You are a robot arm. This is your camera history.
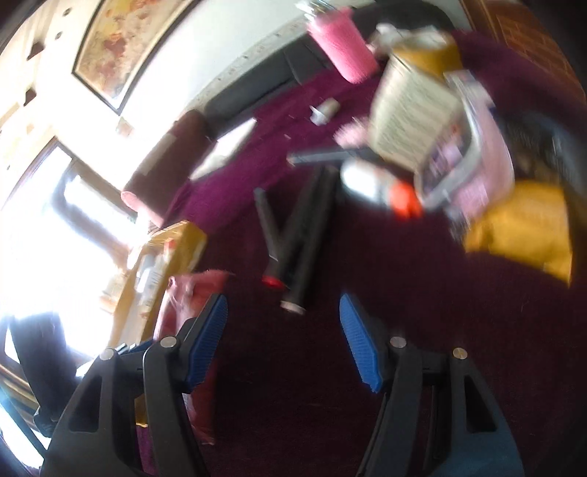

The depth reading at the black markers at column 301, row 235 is 18.0 cm.
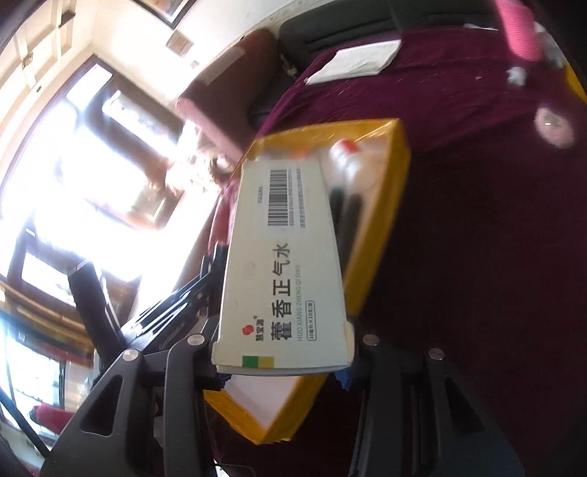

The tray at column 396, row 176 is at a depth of 18.6 cm.
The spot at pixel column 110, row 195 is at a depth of 219.8 cm.
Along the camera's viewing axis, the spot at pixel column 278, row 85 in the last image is 116.5 cm out.
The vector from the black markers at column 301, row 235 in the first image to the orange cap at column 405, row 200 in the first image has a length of 8.6 cm.
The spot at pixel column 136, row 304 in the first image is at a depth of 37.4 cm.
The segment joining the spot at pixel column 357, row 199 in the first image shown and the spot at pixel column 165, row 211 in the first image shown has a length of 142.1 cm.
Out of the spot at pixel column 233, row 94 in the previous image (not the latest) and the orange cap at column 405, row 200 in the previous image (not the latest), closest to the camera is the orange cap at column 405, row 200 in the previous image (not the latest).
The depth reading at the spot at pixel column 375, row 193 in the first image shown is 15.1 cm.
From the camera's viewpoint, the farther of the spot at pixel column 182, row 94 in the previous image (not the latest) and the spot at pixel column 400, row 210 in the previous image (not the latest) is the spot at pixel column 182, row 94 in the previous image (not the latest).
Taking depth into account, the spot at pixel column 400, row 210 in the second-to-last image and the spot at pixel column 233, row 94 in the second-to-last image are 155.4 cm apart.
